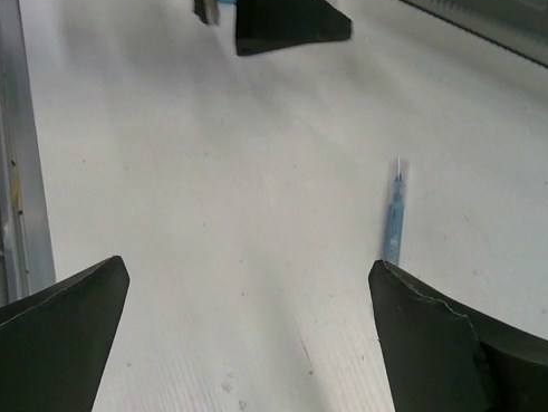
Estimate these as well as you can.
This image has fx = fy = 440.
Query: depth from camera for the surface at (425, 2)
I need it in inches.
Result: 12.6
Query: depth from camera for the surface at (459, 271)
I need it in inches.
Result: 11.9
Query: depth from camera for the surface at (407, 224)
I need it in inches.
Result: 12.5
